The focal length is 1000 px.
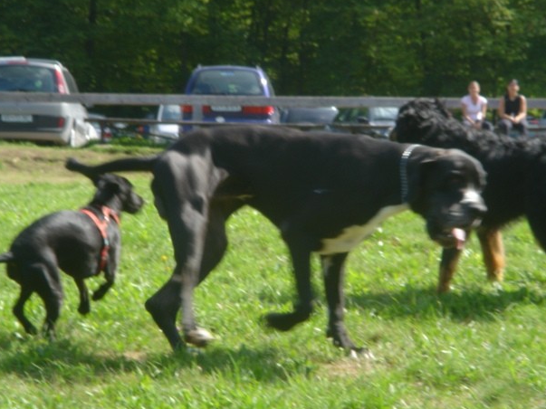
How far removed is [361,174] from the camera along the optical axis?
5.68 metres

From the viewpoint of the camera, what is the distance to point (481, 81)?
116 feet

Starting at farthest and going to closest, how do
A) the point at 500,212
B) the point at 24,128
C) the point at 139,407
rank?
1. the point at 24,128
2. the point at 500,212
3. the point at 139,407

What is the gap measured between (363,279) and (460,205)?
8.35 feet

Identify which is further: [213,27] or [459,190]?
[213,27]

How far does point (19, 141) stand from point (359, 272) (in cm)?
1159

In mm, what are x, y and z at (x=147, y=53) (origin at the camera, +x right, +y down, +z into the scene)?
(-4639, -5557, 36857)

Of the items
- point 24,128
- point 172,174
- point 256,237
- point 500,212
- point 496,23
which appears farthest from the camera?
point 496,23

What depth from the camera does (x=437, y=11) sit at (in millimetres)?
34852

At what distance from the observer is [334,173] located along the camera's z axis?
18.9ft

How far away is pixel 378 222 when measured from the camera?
573 centimetres

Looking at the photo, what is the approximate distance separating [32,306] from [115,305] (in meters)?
0.59

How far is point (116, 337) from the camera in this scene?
627 centimetres

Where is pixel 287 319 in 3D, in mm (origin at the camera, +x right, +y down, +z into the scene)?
(84, 668, 5774)

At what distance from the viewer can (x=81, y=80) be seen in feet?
114

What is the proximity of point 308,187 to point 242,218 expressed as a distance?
4.74m

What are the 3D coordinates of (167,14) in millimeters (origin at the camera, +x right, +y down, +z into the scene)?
(-3517, -6297, 33200)

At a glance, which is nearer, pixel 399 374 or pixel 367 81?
pixel 399 374

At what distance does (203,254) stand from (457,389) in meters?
1.84

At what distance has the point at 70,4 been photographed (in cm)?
3431

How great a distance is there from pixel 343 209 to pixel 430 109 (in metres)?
2.42

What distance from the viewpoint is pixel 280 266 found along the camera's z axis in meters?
8.44

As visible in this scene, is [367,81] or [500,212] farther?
[367,81]
